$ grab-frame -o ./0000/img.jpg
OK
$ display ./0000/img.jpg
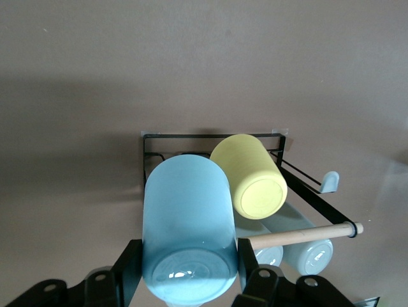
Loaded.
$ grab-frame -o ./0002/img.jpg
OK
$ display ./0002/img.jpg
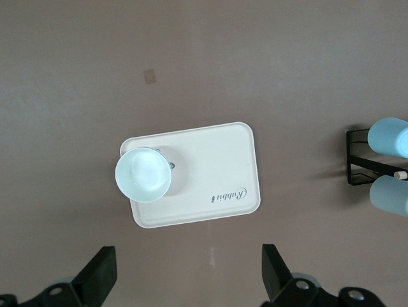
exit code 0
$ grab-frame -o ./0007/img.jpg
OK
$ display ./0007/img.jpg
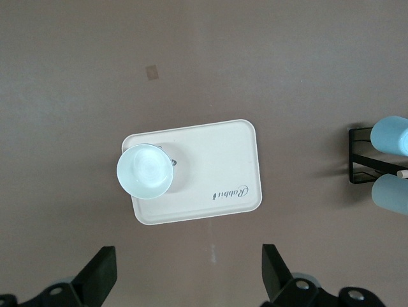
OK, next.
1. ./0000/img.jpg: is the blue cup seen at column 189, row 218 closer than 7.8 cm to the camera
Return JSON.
{"estimate": false}
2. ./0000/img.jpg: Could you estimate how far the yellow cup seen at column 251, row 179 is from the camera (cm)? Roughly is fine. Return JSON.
{"estimate_cm": 24}
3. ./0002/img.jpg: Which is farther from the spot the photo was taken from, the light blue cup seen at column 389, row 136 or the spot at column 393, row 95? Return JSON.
{"estimate": "spot at column 393, row 95"}
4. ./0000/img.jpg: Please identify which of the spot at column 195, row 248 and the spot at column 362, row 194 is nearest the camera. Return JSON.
{"estimate": "spot at column 195, row 248"}
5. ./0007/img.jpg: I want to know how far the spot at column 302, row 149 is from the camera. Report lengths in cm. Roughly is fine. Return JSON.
{"estimate_cm": 58}
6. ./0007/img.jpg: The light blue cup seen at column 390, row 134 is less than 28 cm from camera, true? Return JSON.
{"estimate": false}
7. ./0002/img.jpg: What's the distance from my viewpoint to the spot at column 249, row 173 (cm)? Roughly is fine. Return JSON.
{"estimate_cm": 59}
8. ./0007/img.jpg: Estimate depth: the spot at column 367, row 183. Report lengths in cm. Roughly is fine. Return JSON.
{"estimate_cm": 60}
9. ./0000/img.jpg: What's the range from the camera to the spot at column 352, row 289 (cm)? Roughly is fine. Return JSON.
{"estimate_cm": 67}
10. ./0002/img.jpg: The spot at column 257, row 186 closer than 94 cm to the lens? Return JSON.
{"estimate": true}
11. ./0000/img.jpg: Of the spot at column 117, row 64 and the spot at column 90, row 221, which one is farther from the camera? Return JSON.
{"estimate": "spot at column 90, row 221"}
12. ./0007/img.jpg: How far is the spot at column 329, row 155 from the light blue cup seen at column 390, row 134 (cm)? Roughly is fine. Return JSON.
{"estimate_cm": 15}
